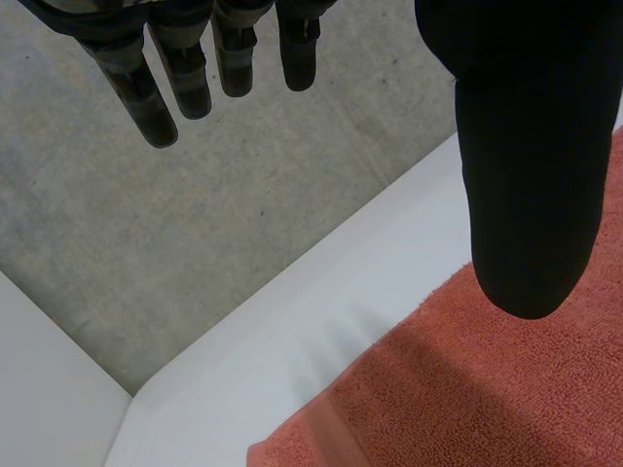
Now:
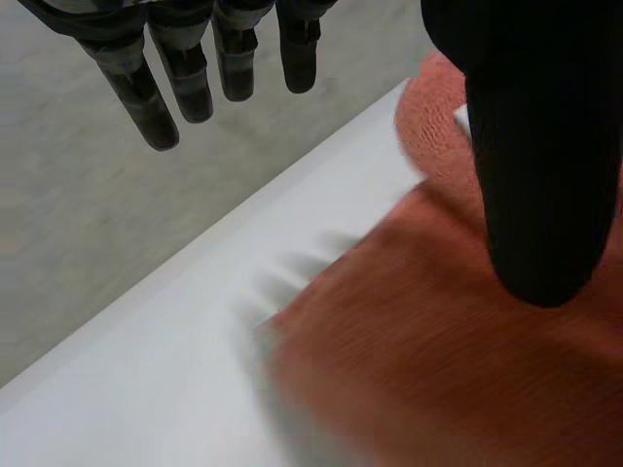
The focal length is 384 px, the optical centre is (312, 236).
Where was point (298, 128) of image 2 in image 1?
[424, 127]
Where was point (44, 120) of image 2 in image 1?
[219, 131]
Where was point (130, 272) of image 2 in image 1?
[281, 258]
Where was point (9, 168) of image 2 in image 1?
[194, 172]
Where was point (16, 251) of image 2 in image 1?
[198, 239]
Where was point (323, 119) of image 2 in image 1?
[448, 117]
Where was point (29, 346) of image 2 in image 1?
[205, 316]
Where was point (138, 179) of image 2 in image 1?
[289, 178]
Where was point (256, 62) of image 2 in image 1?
[388, 69]
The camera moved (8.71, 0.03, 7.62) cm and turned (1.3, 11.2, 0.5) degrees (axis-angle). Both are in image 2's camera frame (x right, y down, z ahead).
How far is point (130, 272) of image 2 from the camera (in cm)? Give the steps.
Match in image 1: (281, 258)
Lens distortion: small
Without the rotation = (281, 258) rotated by (-1.3, -11.2, -0.5) degrees = (203, 268)
Shift in x = 203 - 130 = 73 px
Pixels from centre = 203 - 312 = -109 px
Depth = (focal length * move right - pixels from centre * move ahead) / shift = (384 * 8.71 - (-109) * 7.62) / 73 = (3344.64 - (-830.58)) / 73 = 4175.22 / 73 = 57.2 cm
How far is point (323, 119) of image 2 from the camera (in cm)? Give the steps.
Match in image 1: (448, 117)
Lens distortion: small
Without the rotation = (448, 117) rotated by (-1.3, -11.2, -0.5) degrees = (367, 131)
Shift in x = 367 - 323 = 44 px
Pixels from centre = 367 - 312 = 55 px
Depth = (focal length * move right - pixels from centre * move ahead) / shift = (384 * 8.71 - 55 * 7.62) / 44 = (3344.64 - 419.1) / 44 = 2925.54 / 44 = 66.5 cm
